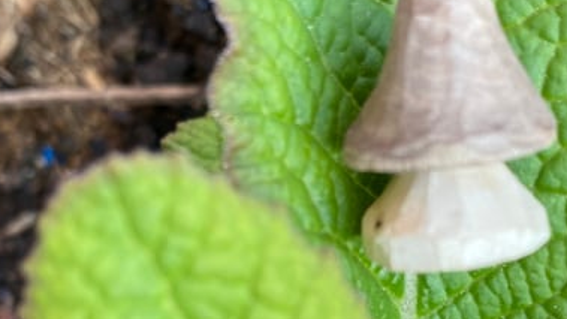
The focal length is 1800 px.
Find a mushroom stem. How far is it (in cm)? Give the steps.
Pixel: (454, 220)
Edge pixels: (362, 228), (545, 211)
Size in the image = √((545 - 362)² + (228 - 211)²) = 184 px
Real size ≈ 2.0 cm
Distance = focal length × real size / size in the image = 1800 × 2.0 / 184 = 19.6 cm
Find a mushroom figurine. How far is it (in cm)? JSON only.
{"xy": [451, 134], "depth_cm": 18.8}
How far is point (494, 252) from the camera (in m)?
0.20
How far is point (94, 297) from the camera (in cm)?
16.6
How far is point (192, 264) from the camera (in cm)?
17.1
